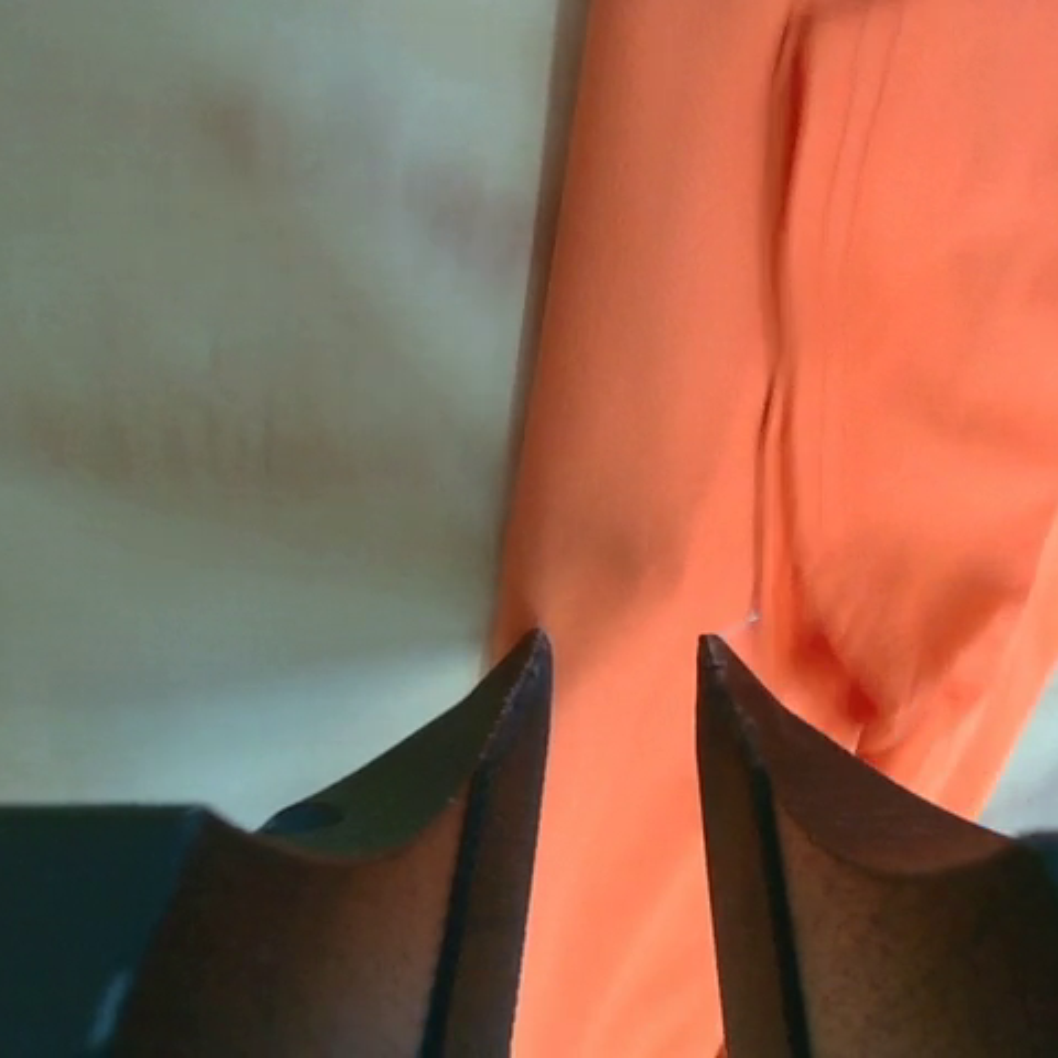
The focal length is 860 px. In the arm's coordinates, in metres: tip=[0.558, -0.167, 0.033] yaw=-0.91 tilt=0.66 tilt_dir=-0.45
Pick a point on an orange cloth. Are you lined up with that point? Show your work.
Orange cloth: at (918, 274)
Where the gripper would land if it went straight down: (586, 619)
Gap right in the image ≈ 0.076 m
Gap up in the image ≈ 0.051 m
Image right, in the arm's axes = (cos(yaw), sin(yaw)) = (cos(-0.91), sin(-0.91)) = (0.614, -0.790)
Image up, in the arm's axes = (-sin(yaw), cos(yaw)) = (0.790, 0.614)
Move = gap right * image right + gap up * image up = 0.076 * (0.614, -0.790) + 0.051 * (0.790, 0.614) = (0.087, -0.029) m
New position = tip + move = (0.558, -0.167) + (0.087, -0.029) = (0.645, -0.196) m
Length of the move = sqrt(0.087^2 + (-0.029)^2) = 0.092 m
Lined up (within 0.02 m)? 0.092 >= 0.02, so no
